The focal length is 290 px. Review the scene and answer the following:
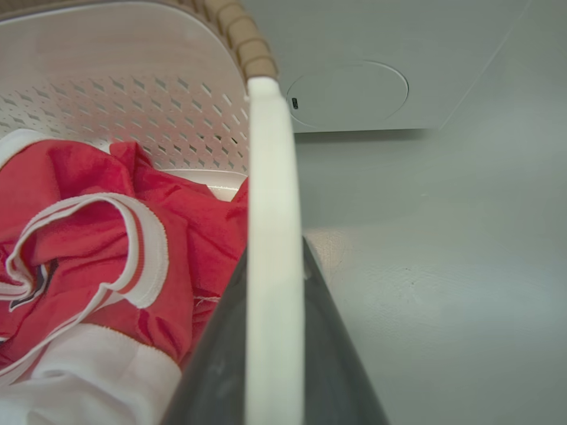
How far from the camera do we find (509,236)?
0.292 m

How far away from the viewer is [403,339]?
11.35 inches

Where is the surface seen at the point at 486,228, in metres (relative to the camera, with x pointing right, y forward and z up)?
(0.213, 0.299, -0.016)

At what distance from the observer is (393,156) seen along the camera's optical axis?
0.342m

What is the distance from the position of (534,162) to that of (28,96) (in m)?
0.448

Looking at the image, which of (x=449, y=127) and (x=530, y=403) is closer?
(x=530, y=403)

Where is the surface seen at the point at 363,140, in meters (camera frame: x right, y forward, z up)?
(0.096, 0.355, 0.086)

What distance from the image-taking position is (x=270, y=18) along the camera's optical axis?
0.203 metres

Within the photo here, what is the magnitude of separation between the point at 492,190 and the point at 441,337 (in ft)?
0.544

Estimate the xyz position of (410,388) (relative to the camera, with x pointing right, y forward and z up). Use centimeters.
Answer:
(12.8, 27.5, -17.7)

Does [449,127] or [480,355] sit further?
[449,127]

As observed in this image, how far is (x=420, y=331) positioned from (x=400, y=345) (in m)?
0.025

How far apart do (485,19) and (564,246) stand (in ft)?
0.777

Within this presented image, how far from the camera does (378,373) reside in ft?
0.935

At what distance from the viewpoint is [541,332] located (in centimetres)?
26.2

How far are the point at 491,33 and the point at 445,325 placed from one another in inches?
9.88

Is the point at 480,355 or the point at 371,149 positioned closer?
the point at 480,355

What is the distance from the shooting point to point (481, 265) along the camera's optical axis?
0.291 m

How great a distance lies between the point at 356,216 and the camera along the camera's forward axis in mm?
333

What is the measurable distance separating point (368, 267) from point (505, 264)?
0.444 ft

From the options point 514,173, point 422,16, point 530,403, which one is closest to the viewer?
point 422,16

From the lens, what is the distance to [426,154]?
33.4 cm

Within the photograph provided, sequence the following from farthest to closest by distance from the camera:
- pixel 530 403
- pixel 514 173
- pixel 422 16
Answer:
1. pixel 514 173
2. pixel 530 403
3. pixel 422 16
